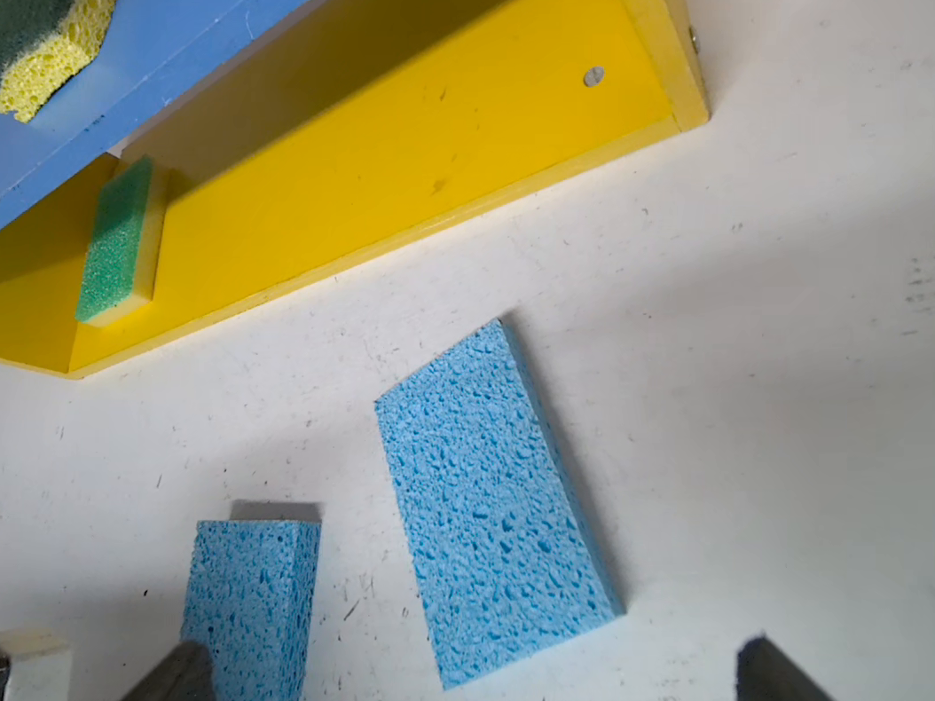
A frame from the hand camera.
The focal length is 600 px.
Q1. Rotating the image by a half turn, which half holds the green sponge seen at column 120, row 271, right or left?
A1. right

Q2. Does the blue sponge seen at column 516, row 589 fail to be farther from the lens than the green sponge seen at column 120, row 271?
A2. yes

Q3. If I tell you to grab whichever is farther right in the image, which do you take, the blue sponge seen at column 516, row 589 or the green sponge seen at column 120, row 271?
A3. the blue sponge

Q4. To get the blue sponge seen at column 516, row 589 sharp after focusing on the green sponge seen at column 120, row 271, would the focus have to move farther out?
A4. no

